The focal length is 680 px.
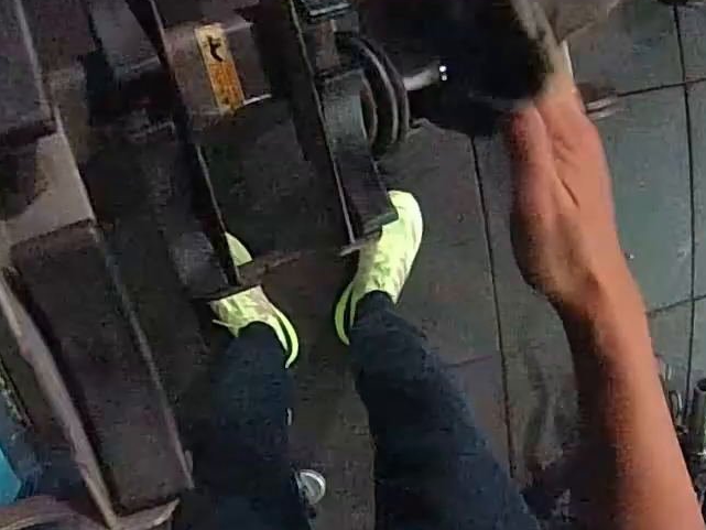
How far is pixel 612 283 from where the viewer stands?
0.346 m

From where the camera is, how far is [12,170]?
0.291 metres

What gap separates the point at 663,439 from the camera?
34.3cm

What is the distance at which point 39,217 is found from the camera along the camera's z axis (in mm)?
308

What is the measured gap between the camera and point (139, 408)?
1.092 ft

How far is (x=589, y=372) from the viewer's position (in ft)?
1.211

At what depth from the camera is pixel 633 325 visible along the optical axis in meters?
0.352

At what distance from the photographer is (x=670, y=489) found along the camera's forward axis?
1.097ft
